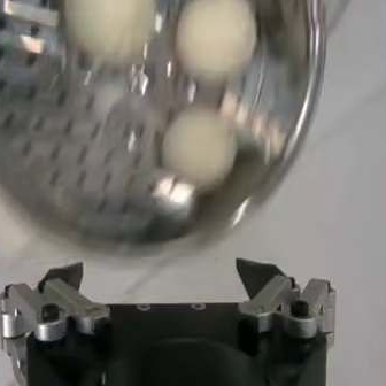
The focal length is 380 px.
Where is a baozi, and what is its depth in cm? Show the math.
Location: (108, 9)
Endpoints: (64, 13), (153, 13)
Apparent span = 153 − 64 = 89 px
Physical span ≈ 6.6 cm
Depth = focal length × physical span ÷ apparent span = 380 × 6.6 ÷ 89 = 28.2 cm
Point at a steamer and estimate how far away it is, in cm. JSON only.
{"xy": [61, 113], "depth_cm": 32.4}
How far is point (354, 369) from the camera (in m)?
0.681
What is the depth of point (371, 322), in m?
0.662
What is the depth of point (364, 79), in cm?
67.8
